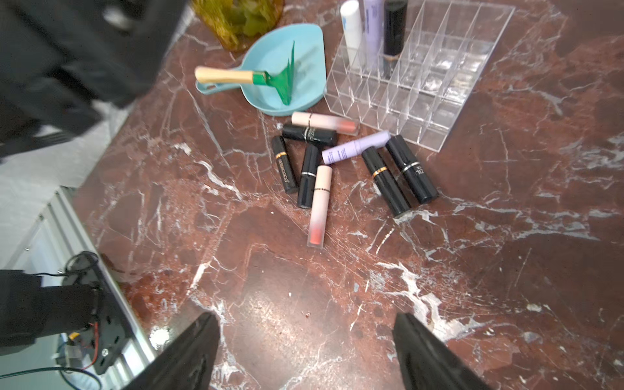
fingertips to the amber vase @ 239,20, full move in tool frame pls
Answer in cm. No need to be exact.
left 11; up 17; forward 39
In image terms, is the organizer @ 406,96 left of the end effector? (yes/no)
no
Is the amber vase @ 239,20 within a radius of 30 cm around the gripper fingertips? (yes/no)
no
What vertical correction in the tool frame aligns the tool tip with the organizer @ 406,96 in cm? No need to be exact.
up 7
